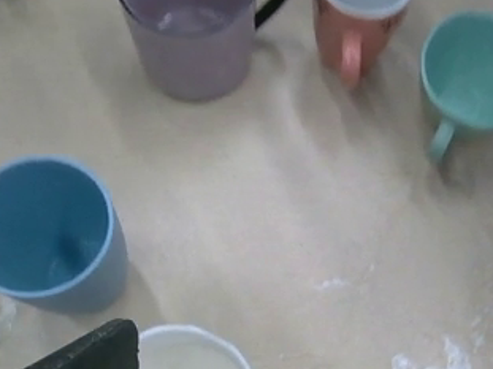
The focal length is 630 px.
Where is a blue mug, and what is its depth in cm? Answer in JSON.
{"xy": [42, 239], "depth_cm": 38.9}
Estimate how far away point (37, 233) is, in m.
0.381
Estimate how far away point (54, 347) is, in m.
0.407
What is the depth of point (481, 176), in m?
0.480
